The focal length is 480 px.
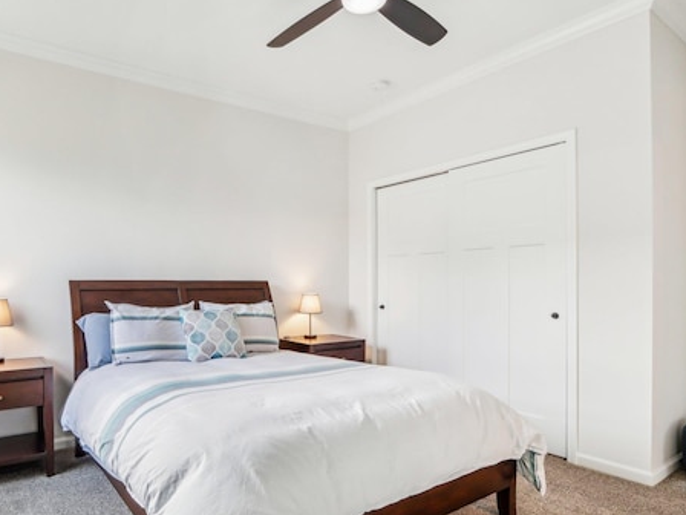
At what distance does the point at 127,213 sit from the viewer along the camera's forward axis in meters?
3.58

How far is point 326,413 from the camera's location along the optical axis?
1.88 meters

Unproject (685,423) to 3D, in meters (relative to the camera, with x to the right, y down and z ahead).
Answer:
(2.18, 1.07, 3.26)

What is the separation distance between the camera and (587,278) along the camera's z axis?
128 inches

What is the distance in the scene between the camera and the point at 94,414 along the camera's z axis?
7.56 ft

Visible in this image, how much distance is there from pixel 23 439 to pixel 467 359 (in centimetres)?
324

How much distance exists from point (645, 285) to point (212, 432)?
8.64ft

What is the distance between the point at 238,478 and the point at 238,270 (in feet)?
9.33

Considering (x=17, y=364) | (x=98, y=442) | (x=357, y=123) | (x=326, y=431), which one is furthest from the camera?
(x=357, y=123)

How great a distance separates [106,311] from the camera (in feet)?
10.9

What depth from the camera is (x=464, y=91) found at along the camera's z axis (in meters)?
4.00

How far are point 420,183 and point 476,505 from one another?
269 centimetres

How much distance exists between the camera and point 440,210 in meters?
4.21

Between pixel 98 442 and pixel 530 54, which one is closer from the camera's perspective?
pixel 98 442

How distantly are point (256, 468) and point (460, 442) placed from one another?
0.98 metres

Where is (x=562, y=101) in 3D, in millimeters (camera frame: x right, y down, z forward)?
(1447, -1027, 3416)

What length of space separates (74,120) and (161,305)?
1.48m

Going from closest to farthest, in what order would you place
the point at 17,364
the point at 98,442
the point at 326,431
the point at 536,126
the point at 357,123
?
the point at 326,431 → the point at 98,442 → the point at 17,364 → the point at 536,126 → the point at 357,123

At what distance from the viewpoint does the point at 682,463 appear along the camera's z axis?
124 inches

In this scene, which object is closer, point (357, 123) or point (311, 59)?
point (311, 59)

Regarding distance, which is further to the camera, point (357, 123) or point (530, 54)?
point (357, 123)

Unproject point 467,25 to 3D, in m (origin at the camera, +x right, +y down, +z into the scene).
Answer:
(0.79, -1.49, 3.28)

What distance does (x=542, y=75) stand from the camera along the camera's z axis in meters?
3.53
